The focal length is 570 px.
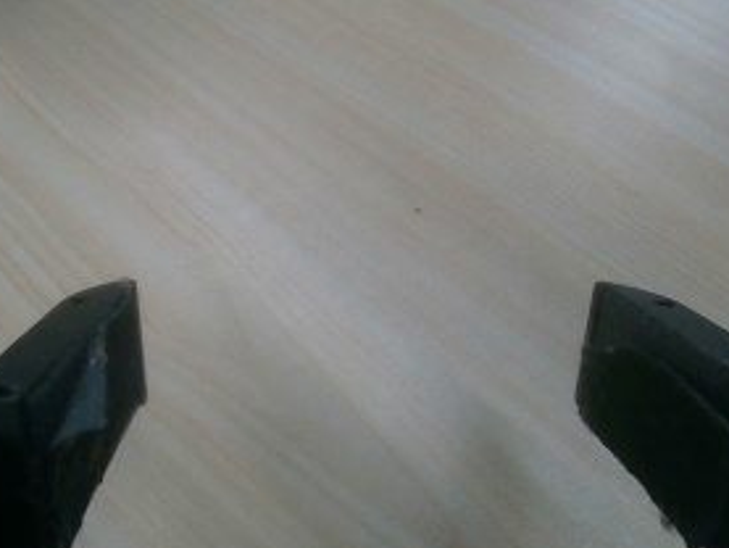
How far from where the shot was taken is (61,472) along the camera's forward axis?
66mm

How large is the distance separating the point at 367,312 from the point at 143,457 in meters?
0.06

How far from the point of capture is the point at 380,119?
17.1 centimetres

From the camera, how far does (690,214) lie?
163mm

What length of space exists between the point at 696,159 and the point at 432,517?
0.13 metres

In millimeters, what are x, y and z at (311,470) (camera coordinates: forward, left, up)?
(127, 12, -44)

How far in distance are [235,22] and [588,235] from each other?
0.13 metres

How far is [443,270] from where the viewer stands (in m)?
0.15

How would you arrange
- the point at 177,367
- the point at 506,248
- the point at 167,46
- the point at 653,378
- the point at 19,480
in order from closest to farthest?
the point at 19,480, the point at 653,378, the point at 177,367, the point at 506,248, the point at 167,46

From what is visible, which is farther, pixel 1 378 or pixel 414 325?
pixel 414 325

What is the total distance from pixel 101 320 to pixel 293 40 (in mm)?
134

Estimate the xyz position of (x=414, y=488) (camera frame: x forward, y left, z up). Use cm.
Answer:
(12.7, -1.1, -4.7)

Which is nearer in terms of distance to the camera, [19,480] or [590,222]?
[19,480]

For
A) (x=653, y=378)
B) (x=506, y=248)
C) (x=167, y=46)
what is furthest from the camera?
(x=167, y=46)

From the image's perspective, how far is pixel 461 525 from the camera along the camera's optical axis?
4.89 inches

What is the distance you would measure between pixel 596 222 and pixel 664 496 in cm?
9.1

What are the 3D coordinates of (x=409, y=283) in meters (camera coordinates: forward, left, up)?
(0.148, -0.011, -0.002)

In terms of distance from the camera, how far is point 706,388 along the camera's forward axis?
0.251ft

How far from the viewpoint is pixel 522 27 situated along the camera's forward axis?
7.55 inches

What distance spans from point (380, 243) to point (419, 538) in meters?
0.07

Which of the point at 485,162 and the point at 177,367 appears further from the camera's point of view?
the point at 485,162

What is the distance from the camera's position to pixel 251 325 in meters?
0.14

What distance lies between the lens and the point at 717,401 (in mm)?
75
